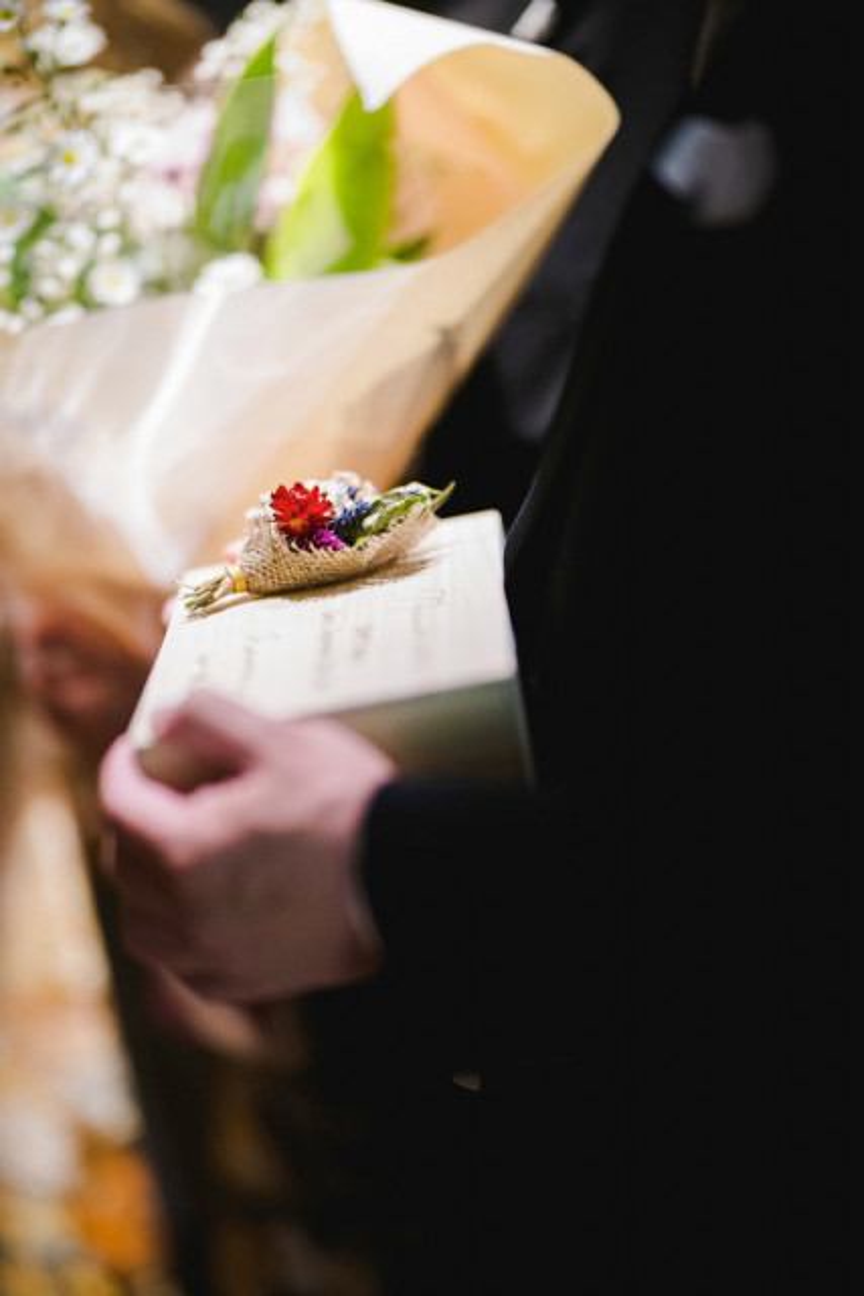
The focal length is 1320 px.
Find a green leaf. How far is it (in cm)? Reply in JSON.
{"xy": [237, 158], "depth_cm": 51.9}
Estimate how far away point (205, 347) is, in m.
0.475
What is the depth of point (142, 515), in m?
0.474
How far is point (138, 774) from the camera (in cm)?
36.8
